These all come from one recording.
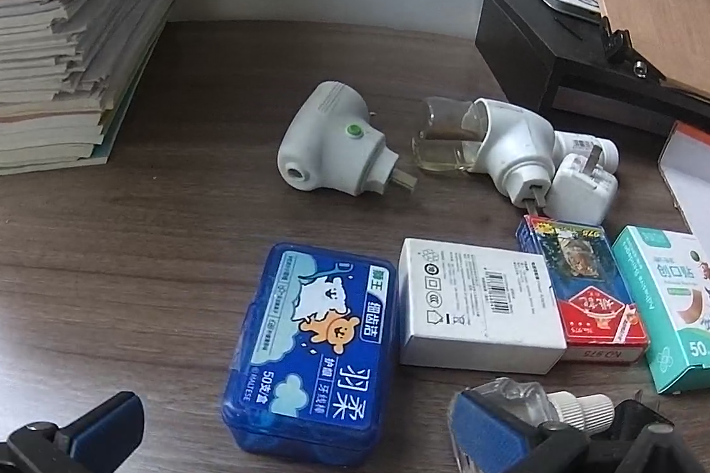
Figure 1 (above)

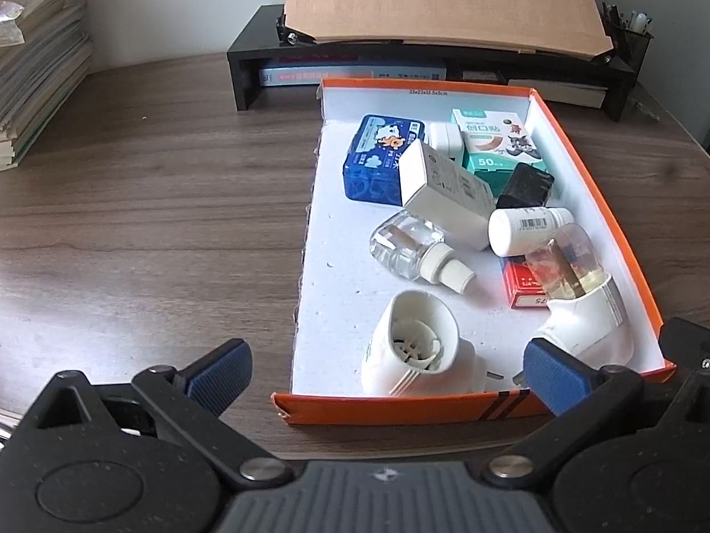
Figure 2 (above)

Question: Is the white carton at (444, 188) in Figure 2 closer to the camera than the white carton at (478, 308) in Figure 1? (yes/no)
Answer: No

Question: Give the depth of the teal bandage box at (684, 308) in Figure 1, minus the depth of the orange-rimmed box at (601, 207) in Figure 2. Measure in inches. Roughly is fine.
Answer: -4

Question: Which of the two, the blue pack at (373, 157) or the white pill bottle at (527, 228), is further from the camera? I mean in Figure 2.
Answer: blue pack

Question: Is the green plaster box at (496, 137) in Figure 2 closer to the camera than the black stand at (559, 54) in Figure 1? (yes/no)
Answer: No

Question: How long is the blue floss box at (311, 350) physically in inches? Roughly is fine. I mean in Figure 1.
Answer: 4

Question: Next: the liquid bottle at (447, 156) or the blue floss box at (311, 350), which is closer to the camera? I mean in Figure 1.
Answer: blue floss box

